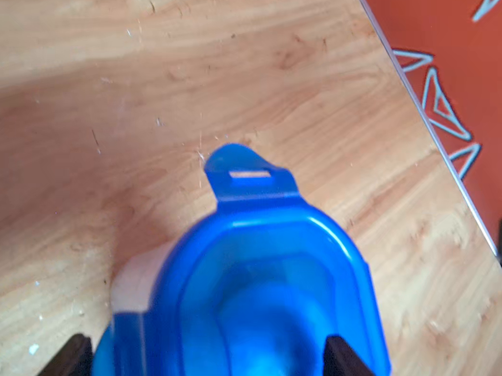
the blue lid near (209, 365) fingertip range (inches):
0.4
